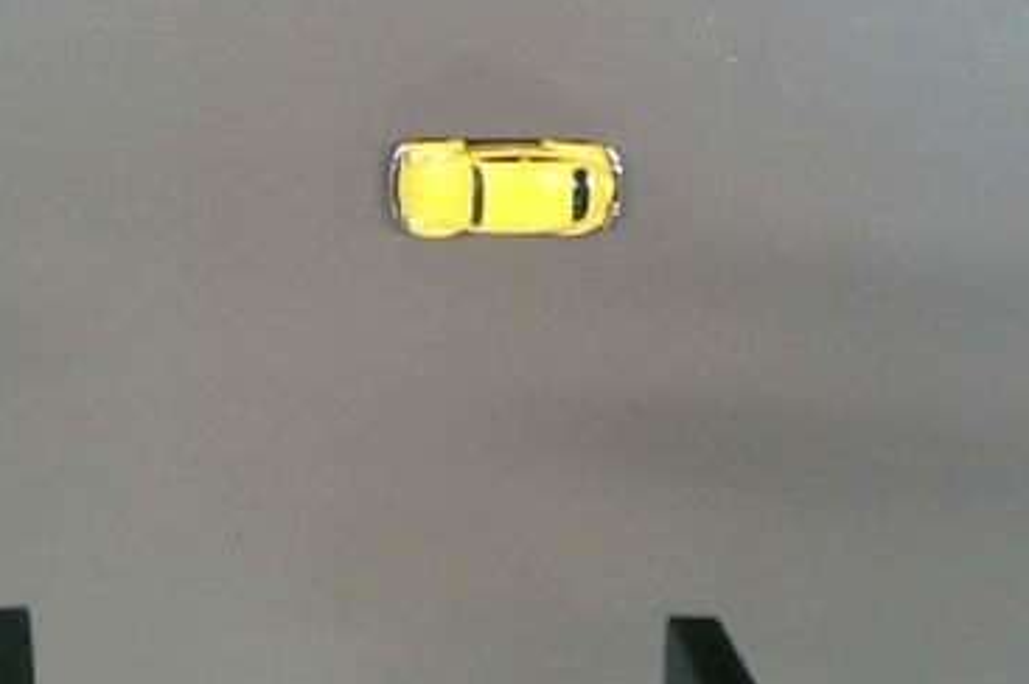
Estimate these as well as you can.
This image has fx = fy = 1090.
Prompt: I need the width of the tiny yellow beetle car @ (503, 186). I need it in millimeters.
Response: Probably around 43 millimeters.

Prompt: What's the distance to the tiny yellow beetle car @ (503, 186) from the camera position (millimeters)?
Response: 512 millimeters or so.

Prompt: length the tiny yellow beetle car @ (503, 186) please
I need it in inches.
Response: It's about 4.3 inches long.

